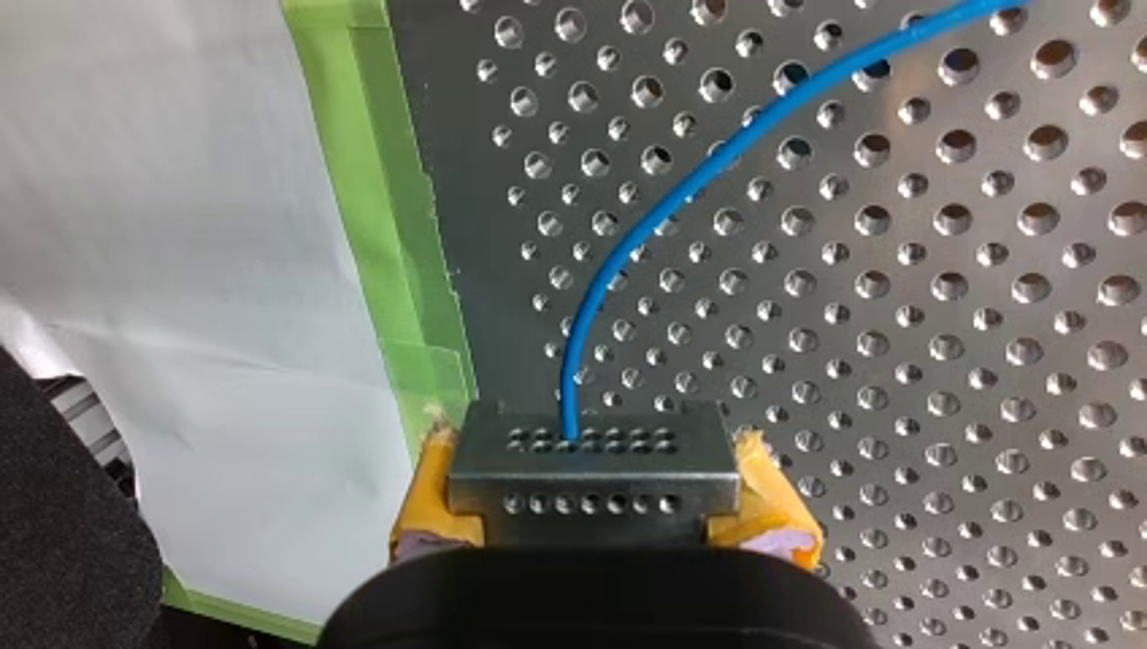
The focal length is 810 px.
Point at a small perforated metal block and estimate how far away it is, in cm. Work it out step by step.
Pixel: (623, 488)
Opposite edges: (450, 474), (737, 474)
Apparent size = 737 − 450 = 287 px
Actual size ≈ 4.0 cm
Distance from the camera = focal length × actual size / apparent size = 810 × 4.0 / 287 = 11.3 cm
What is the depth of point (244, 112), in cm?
30.1
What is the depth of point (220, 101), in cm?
30.4
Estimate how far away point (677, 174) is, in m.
0.242
